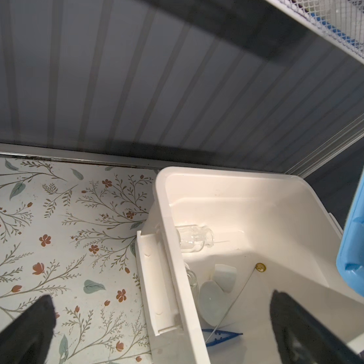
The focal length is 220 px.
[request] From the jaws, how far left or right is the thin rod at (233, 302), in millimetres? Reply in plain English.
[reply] The lateral shift required before the jaws line up with the thin rod at (233, 302) is 136 mm right.
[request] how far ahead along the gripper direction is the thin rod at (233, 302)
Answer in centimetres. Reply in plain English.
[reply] The gripper's remaining advance to be level with the thin rod at (233, 302) is 21.1 cm.
